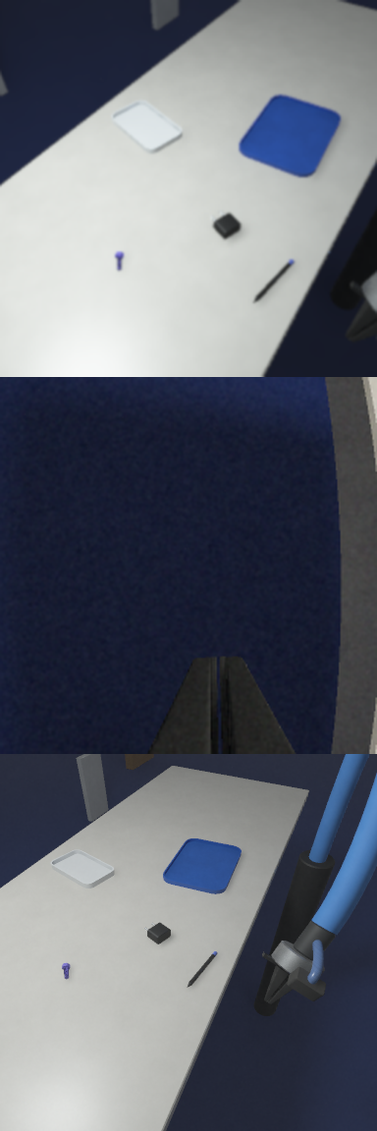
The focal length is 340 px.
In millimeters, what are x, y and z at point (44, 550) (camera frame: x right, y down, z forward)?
(-312, -34, 700)

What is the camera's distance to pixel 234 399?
2.766 ft

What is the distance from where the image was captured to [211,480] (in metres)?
0.817

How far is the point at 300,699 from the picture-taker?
877mm

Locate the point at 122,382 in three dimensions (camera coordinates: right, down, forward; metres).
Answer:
(-0.168, -0.452, 0.756)

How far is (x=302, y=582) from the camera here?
0.886 m

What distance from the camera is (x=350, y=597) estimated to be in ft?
0.464

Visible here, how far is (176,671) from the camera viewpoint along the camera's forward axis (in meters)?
0.777

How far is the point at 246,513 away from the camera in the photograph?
84.2 centimetres

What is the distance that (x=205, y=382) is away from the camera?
0.820 meters

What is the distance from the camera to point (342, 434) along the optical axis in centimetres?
14.3

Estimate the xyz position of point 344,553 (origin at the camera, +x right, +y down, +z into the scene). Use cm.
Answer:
(7.1, -0.6, 14.6)
